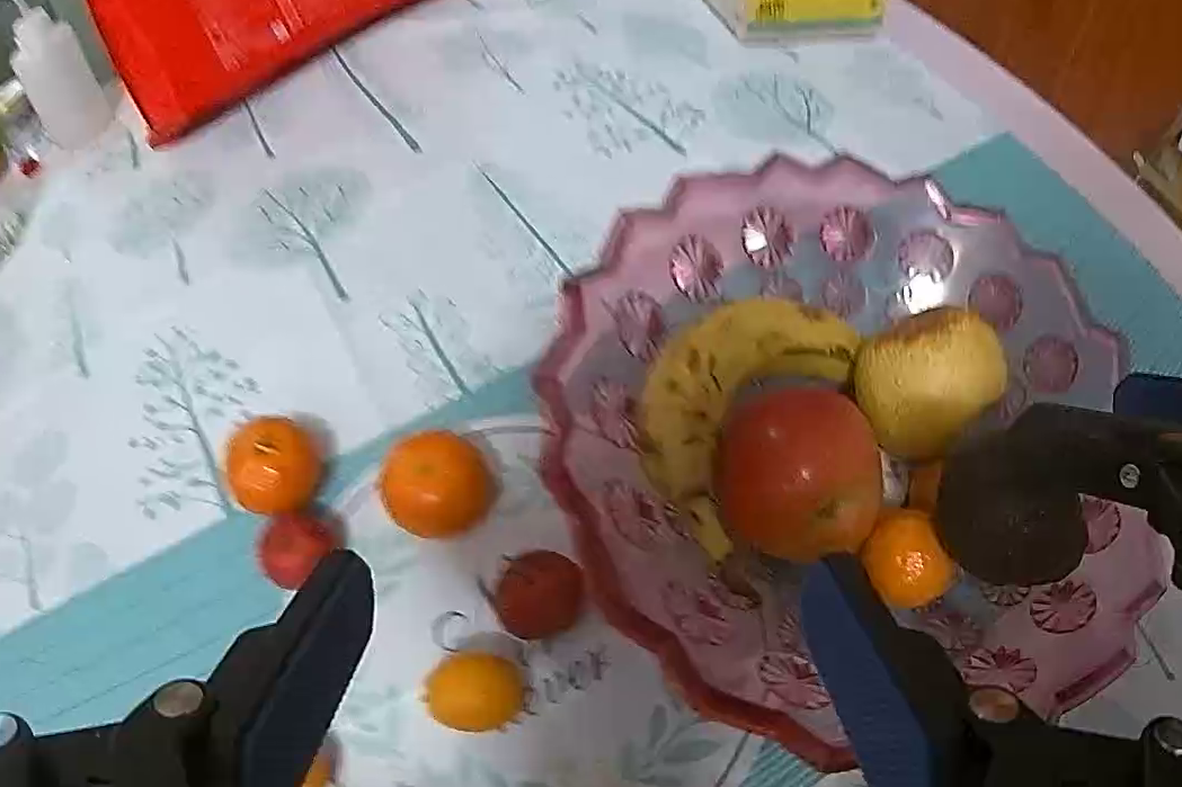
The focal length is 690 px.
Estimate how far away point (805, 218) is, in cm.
32.0
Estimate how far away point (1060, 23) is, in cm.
132.1
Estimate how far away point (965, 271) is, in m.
0.31
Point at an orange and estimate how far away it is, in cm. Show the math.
Location: (435, 485)
Edge pixels: (382, 502), (490, 466)
Apparent span = sqrt((490 - 382)^2 + (502 - 466)^2) = 114 px
Actual span: about 4.6 cm
Depth = focal length * actual span / apparent span = 690 * 4.6 / 114 = 27.8 cm
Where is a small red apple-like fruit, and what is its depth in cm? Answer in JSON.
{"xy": [298, 542], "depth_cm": 25.8}
